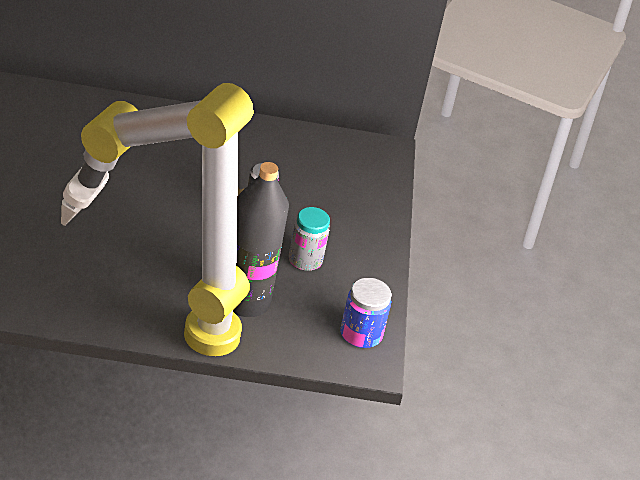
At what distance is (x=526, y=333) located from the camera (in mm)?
4516

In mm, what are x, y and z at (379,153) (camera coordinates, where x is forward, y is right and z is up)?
(3647, 117, 170)

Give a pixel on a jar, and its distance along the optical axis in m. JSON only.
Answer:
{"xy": [366, 312], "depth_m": 3.185}

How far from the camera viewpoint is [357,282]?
3.21m

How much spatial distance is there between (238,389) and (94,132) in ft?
4.34

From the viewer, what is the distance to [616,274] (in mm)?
4724

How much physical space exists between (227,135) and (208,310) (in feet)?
1.23

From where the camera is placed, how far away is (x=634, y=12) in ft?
18.41

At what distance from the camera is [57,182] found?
11.296 feet

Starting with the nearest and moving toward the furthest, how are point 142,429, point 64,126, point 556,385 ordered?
point 64,126 < point 142,429 < point 556,385

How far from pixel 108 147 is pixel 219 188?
0.697 ft

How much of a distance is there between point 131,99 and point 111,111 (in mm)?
604

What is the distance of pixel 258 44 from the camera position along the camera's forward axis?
3.71 m

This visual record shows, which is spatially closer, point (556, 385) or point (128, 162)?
point (128, 162)

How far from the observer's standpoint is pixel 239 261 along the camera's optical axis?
3.18 meters

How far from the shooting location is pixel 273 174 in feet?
10.09

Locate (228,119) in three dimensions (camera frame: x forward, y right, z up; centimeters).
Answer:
(286.7, -14.2, 18.7)

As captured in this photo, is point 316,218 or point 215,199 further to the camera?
point 316,218
